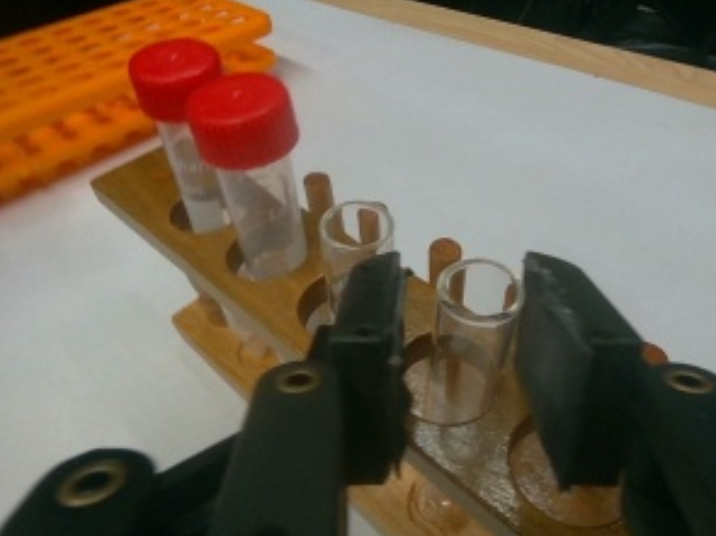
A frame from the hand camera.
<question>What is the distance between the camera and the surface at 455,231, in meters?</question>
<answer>0.265 meters</answer>
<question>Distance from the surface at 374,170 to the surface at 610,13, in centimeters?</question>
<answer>182.9 centimeters</answer>
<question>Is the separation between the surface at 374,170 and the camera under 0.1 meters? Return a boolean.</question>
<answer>False</answer>
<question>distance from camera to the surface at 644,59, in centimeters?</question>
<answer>41.3 centimeters</answer>
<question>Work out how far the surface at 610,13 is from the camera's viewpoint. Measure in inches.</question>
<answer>67.5 inches</answer>
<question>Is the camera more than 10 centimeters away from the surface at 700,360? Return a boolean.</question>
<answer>True</answer>
